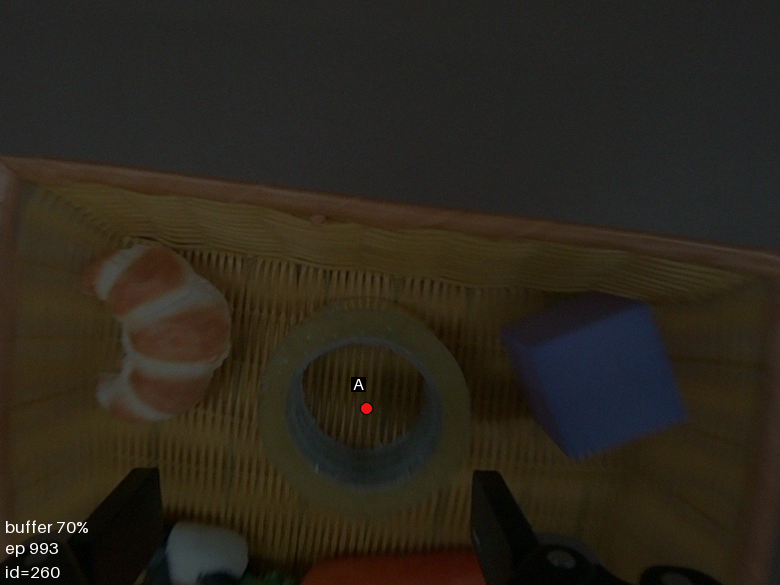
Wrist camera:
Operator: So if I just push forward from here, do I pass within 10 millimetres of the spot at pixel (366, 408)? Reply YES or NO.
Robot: NO
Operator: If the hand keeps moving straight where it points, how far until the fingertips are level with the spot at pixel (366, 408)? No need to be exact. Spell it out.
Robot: one hundred sixty-two millimetres
